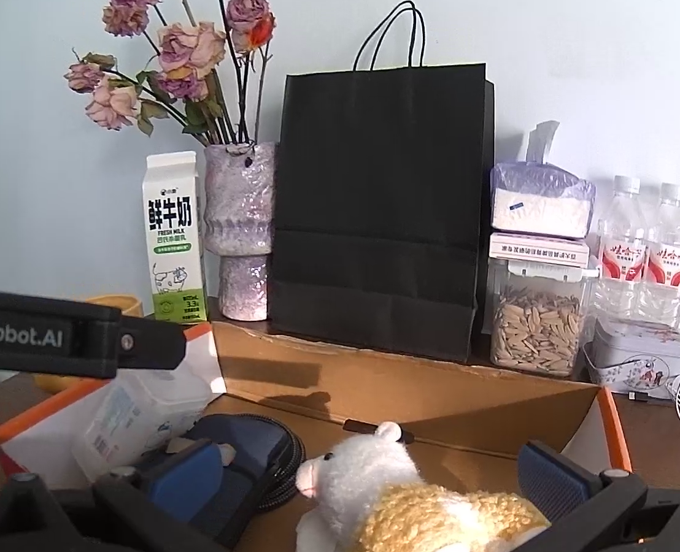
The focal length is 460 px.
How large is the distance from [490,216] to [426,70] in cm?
17.6

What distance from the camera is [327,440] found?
0.335 meters

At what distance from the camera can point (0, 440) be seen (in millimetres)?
199

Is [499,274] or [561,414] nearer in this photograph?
[561,414]

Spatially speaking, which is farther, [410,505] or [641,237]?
[641,237]

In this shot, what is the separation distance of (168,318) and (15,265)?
2.903 ft

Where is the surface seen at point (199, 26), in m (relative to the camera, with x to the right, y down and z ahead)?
(-0.171, -0.303, 0.471)

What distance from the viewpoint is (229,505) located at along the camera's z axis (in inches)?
8.13

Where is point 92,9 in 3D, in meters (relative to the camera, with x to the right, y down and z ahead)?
(-0.567, -0.628, 0.800)

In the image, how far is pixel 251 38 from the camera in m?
0.408

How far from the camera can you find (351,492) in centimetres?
19.5

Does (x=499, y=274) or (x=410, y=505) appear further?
(x=499, y=274)

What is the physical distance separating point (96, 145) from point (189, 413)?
82.1 cm

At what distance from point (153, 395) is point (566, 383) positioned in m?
0.262

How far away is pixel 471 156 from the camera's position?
0.445m

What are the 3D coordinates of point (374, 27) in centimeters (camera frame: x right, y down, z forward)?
(4.1, -35.0, 57.0)

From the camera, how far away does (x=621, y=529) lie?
63 mm

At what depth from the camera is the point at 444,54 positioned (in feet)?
1.773

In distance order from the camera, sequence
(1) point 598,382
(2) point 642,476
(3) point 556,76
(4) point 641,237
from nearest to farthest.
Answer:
(2) point 642,476 < (1) point 598,382 < (4) point 641,237 < (3) point 556,76

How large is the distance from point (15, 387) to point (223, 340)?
269 mm

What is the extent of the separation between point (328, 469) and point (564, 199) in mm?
338

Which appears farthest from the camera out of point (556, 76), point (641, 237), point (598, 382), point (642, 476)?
point (556, 76)

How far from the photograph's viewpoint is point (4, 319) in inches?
3.60
